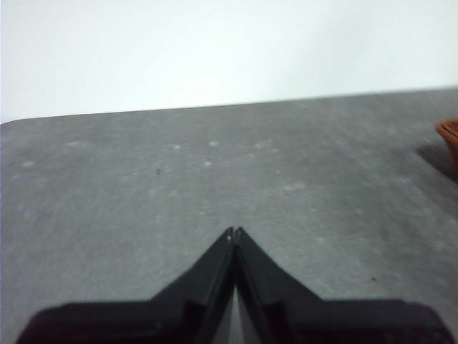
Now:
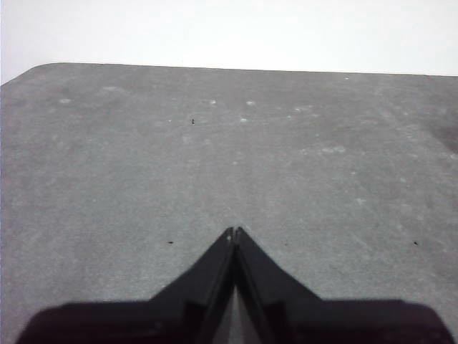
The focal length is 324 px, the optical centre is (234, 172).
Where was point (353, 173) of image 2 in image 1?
[313, 210]
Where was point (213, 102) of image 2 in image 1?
[177, 147]
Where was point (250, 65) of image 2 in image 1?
[210, 102]
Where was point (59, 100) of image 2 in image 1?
[23, 164]
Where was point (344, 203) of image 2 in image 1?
[307, 244]
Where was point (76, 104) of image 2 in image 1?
[39, 166]
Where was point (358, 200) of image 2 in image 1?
[320, 239]
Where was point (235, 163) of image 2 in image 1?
[202, 213]
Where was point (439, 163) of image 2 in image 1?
[391, 189]
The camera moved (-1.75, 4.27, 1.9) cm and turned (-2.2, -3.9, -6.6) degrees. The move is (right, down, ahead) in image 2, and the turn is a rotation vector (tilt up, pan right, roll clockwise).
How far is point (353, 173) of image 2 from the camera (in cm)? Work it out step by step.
Match in image 1: (313, 210)
Lens distortion: small
With the camera's turn undone = (313, 210) rotated by (2.2, 3.9, 6.6) degrees = (332, 208)
Shift in y = 208 - 173 = 35 px
Pixels from centre = 208 - 172 = 36 px
Depth = (focal length * move down - pixels from centre * move ahead) / shift = (324 * 4.27 - 36 * 1.9) / 35 = (1383.48 - 68.4) / 35 = 1315.08 / 35 = 37.6 cm
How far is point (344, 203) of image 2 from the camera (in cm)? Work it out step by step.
Match in image 1: (307, 244)
Lens distortion: small
With the camera's turn undone = (307, 244) rotated by (2.2, 3.9, 6.6) degrees = (322, 241)
Shift in y = 241 - 203 = 38 px
Pixels from centre = 241 - 172 = 69 px
Depth = (focal length * move down - pixels from centre * move ahead) / shift = (324 * 4.27 - 69 * 1.9) / 38 = (1383.48 - 131.1) / 38 = 1252.38 / 38 = 33.0 cm
